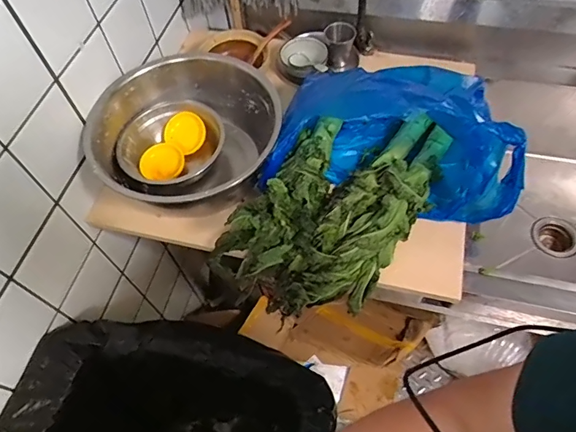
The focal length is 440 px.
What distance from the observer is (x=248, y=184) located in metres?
0.819

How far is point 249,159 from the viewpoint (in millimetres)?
957

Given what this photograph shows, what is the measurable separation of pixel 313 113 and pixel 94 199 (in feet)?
1.558

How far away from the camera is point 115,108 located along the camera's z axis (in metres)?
0.831

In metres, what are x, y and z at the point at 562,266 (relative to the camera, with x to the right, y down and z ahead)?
(0.640, 0.118, 1.035)

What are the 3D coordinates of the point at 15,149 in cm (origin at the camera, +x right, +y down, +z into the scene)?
(-41.5, -10.1, 67.6)

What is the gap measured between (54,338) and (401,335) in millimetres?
1027

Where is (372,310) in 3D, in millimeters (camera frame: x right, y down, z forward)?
(276, 311, 1456)

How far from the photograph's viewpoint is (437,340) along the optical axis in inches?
56.83

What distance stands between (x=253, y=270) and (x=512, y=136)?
18.51 inches

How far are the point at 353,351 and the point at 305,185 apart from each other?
2.328 ft

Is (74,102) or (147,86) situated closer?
(74,102)

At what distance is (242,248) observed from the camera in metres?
0.799

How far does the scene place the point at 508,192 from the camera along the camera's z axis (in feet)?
2.286

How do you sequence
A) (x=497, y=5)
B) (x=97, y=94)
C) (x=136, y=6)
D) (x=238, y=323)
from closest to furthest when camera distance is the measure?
(x=97, y=94) < (x=136, y=6) < (x=497, y=5) < (x=238, y=323)

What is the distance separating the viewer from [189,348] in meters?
0.808

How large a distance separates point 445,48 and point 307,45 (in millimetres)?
336

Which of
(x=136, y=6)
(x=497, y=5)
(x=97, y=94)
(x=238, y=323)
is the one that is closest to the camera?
(x=97, y=94)

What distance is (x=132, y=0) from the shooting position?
2.942 feet

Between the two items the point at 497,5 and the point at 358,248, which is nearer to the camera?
the point at 358,248

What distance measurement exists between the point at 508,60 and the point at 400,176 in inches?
19.35

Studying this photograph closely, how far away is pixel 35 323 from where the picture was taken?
0.789m

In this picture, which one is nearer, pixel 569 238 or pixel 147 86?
pixel 147 86
